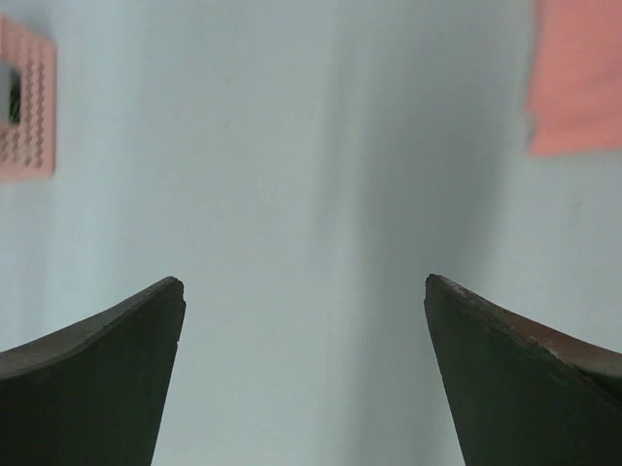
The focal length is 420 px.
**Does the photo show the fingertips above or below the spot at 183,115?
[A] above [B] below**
[B]

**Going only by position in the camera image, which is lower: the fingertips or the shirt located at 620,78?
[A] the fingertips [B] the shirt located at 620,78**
[A]

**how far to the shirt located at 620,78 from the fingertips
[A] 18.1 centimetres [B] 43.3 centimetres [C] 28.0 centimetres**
[C]

